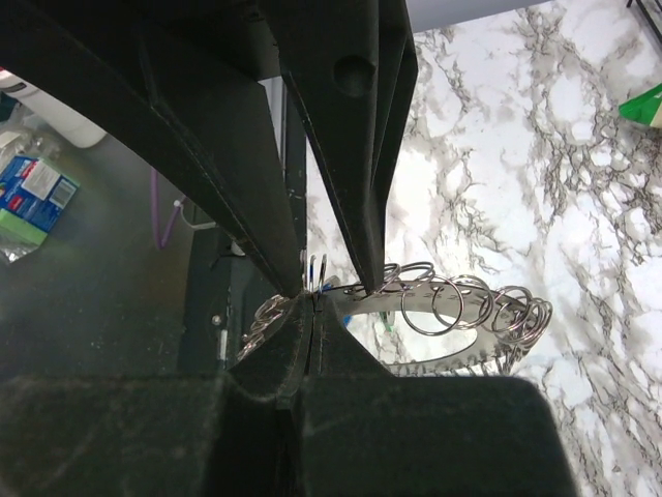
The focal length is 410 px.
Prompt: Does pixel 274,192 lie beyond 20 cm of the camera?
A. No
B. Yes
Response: A. No

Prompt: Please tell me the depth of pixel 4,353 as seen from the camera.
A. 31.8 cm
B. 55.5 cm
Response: B. 55.5 cm

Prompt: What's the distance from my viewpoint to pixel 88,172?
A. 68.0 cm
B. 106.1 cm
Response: A. 68.0 cm

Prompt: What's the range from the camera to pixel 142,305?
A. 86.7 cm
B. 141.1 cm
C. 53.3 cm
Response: C. 53.3 cm

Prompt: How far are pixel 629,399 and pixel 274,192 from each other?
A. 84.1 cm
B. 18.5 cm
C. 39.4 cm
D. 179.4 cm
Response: C. 39.4 cm

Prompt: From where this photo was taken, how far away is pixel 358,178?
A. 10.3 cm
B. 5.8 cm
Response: A. 10.3 cm

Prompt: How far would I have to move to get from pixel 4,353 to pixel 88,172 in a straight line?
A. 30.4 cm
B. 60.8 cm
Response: A. 30.4 cm

